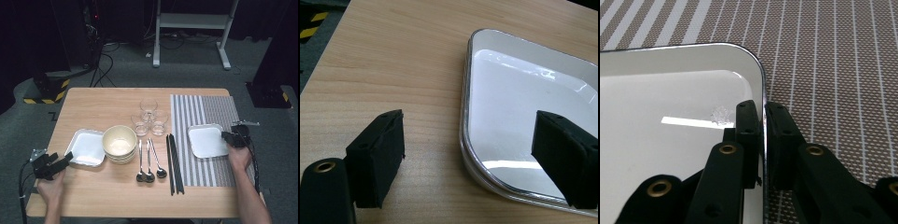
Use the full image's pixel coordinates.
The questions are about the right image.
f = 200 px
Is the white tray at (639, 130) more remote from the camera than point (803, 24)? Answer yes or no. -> No
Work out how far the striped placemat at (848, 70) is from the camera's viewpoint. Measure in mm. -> 129
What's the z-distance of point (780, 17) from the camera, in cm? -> 15.7
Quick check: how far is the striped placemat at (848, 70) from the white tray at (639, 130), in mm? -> 130
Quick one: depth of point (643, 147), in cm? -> 10.5
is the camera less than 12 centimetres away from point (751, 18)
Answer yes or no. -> No
